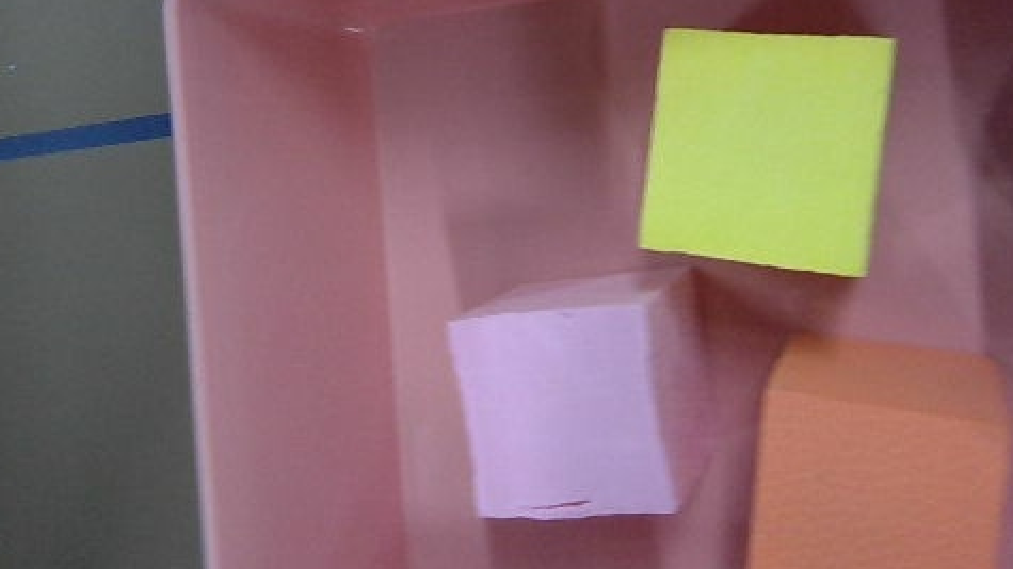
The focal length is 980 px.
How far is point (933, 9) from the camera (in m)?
0.303
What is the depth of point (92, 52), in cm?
42.6
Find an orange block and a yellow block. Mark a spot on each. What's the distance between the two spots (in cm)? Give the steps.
Orange block: pixel (886, 437), depth ≈ 25.4 cm
Yellow block: pixel (768, 122), depth ≈ 26.3 cm
Offset across the image ≈ 8.7 cm
Depth offset = 26.3 - 25.4 = 0.9 cm
Distance = √(offset across the image² + depth offset²) = √(8.7² + 0.9²) = 8.7 cm
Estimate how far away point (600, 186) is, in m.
0.343
